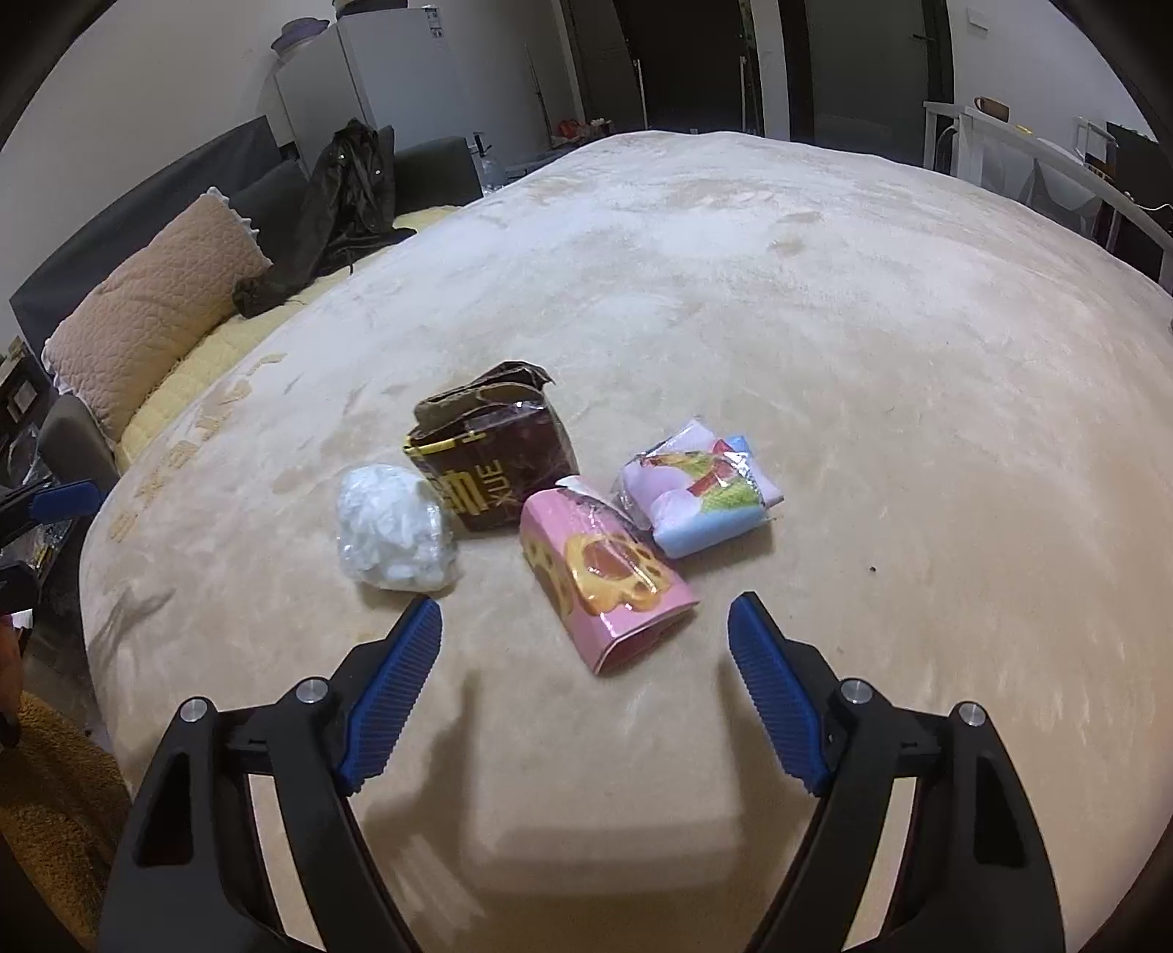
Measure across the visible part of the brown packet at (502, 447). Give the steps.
Physical span ≈ 5.5 cm
Edge pixels: (429, 482), (561, 420)
Span in pixels = sqrt((561 - 429)^2 + (482 - 420)^2) = 146 px
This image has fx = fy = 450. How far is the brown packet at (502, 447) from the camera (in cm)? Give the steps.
Distance = focal length * physical span / span in pixels = 450 * 5.5 / 146 = 17.0 cm
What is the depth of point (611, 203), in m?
0.436
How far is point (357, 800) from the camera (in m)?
0.113
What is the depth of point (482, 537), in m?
0.181
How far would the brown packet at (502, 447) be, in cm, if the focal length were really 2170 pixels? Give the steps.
Distance = focal length * physical span / span in pixels = 2170 * 5.5 / 146 = 81.7 cm
